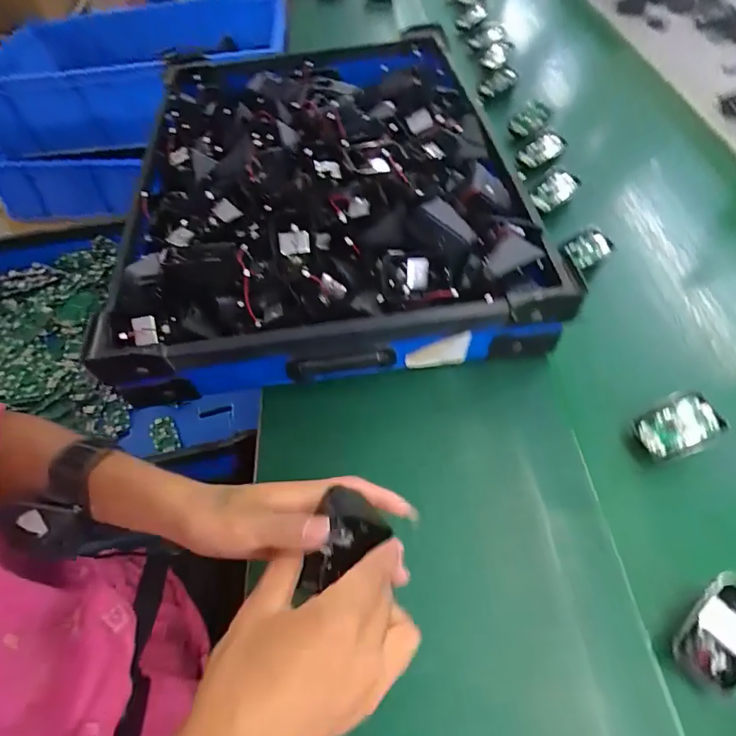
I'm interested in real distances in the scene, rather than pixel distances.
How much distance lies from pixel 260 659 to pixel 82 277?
0.74 metres

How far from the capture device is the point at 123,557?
513mm

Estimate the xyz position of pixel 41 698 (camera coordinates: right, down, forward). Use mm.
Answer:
(-201, 204, 287)

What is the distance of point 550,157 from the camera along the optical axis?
26.63 inches

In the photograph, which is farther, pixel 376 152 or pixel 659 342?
pixel 659 342

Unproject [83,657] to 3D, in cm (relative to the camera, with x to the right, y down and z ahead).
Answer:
(-20.8, 21.2, 34.1)

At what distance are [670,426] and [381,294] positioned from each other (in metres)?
0.29

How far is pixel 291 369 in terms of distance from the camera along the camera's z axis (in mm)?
449

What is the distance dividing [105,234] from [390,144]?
1.716 ft

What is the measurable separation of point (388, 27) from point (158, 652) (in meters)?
1.28

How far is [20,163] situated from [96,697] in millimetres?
1195

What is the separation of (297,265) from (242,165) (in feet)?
0.43

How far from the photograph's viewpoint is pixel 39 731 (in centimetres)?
28.3

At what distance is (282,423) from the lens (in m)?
0.46

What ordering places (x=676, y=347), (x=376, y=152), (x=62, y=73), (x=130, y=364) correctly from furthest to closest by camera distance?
(x=62, y=73), (x=676, y=347), (x=376, y=152), (x=130, y=364)

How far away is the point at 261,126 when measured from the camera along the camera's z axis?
0.63 metres

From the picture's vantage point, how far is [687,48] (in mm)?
1139

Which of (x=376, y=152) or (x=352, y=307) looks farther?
(x=376, y=152)

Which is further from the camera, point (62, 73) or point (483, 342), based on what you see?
point (62, 73)

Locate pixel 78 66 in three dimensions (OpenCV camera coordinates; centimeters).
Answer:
(-68.5, -71.1, 110.0)

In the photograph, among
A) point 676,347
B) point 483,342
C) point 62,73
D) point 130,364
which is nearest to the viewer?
point 130,364

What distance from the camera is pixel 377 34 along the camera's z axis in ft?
3.62

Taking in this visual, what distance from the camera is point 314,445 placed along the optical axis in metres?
0.46
